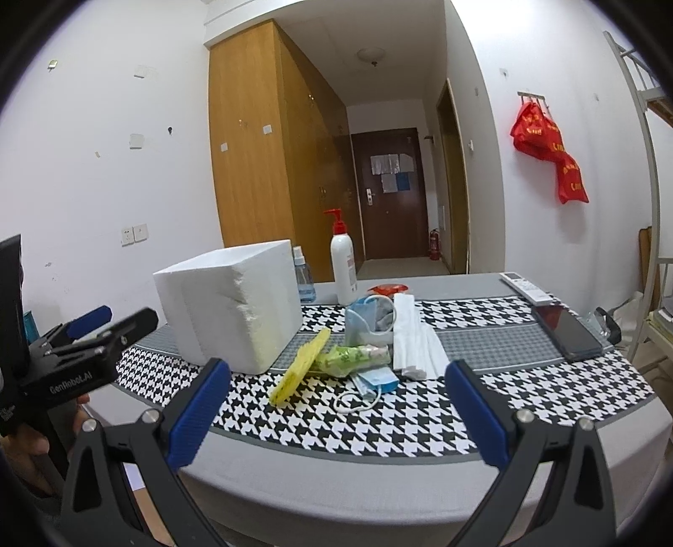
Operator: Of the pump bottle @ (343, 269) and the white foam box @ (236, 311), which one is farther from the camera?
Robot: the pump bottle
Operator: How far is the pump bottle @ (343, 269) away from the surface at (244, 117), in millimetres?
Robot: 1586 millimetres
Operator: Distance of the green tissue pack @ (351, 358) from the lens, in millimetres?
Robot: 298 millimetres
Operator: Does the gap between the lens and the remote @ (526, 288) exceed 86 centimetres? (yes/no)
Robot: no
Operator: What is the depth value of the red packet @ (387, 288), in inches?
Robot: 21.5 inches
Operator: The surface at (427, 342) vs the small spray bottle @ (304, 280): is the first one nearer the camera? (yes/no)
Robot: yes
